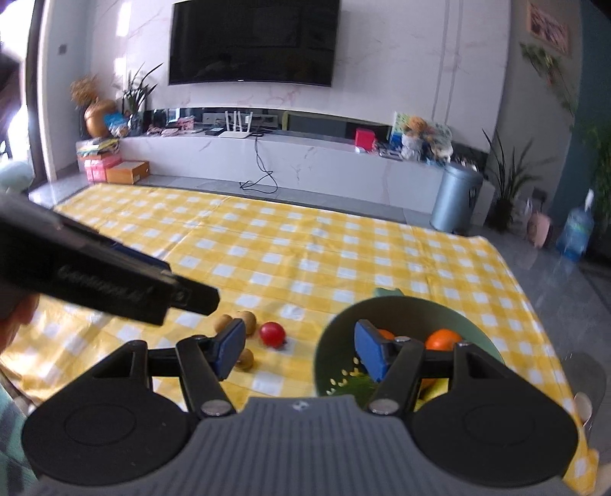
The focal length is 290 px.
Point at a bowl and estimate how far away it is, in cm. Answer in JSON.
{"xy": [401, 305], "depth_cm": 29.4}
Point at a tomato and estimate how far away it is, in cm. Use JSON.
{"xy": [272, 334], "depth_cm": 31.5}
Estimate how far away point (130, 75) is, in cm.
168.9
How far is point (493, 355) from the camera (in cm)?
23.1
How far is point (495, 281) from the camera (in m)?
0.47
